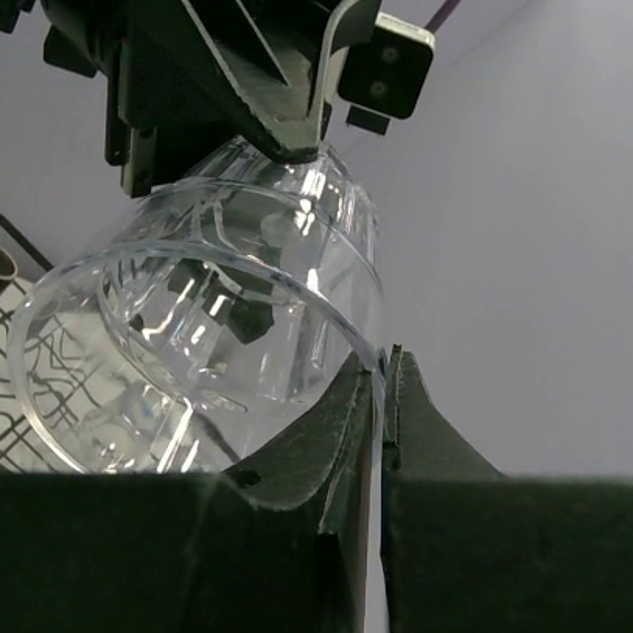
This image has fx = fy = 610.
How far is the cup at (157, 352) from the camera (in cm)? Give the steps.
True size ~ 11.0 cm
Opposite edges: (39, 433), (372, 206)
Size in pixels = sqrt((372 - 39)**2 + (433 - 206)**2) = 403 px
Depth = focal length * true size / size in pixels = 610 * 11.0 / 403 = 16.7 cm
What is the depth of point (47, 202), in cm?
76.2
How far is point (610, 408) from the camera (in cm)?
66.6
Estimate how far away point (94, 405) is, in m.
0.152
